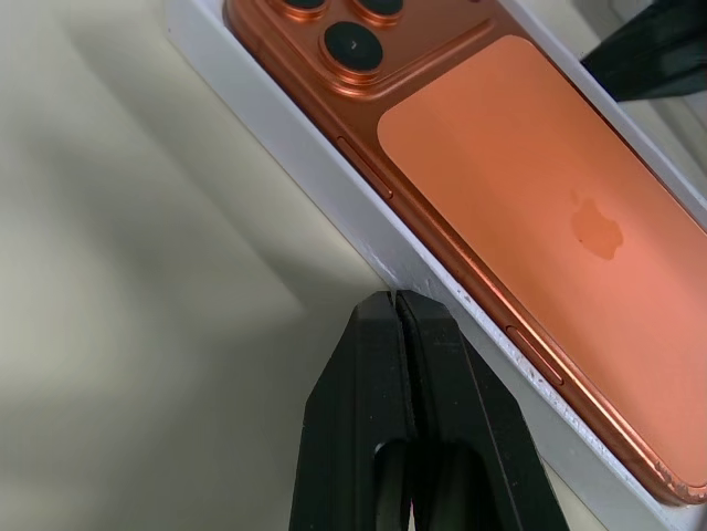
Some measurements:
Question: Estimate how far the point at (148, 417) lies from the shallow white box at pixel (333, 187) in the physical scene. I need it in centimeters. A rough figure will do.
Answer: Around 6 cm.

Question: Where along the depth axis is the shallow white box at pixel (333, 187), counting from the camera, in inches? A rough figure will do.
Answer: 4 in or so.

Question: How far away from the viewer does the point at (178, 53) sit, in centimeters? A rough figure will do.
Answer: The camera is 11 cm from the point at (178, 53).

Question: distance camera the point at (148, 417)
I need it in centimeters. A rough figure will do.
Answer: 8 cm.

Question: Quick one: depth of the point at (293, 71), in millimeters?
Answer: The camera is 91 mm from the point at (293, 71).

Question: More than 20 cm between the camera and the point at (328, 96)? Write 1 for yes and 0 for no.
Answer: 0

